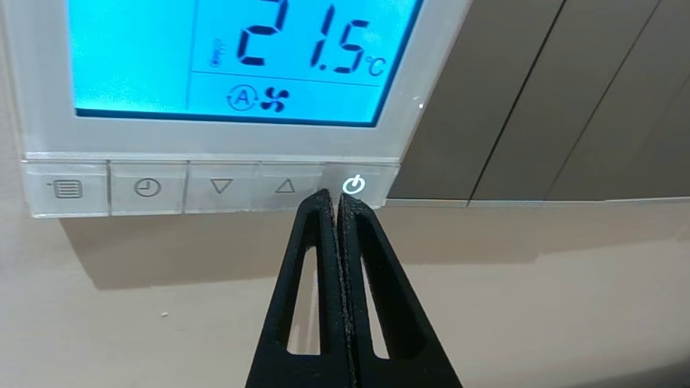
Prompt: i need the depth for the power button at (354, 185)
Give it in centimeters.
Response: 13.2 cm

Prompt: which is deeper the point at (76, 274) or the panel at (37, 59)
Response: the point at (76, 274)

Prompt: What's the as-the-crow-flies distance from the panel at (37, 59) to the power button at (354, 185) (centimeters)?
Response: 7.8 cm

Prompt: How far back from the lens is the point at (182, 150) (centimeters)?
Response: 10.6 cm

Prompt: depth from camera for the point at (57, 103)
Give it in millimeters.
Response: 89 mm

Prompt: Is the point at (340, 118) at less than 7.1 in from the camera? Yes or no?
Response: yes

